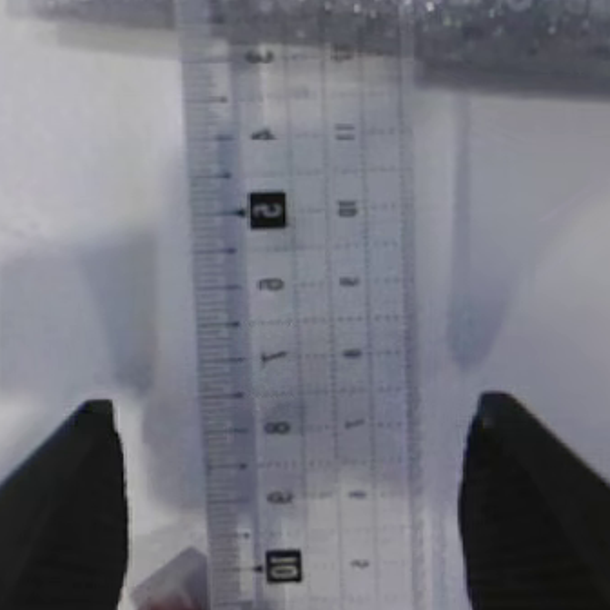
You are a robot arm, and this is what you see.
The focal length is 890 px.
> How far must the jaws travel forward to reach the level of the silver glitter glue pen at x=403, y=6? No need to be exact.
About 2 centimeters along the axis.
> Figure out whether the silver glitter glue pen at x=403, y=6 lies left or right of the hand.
Right, judging by the image.
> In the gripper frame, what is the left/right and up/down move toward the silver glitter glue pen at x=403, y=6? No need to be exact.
It's 2 centimeters to the right and 5 centimeters up in the gripper's frame.
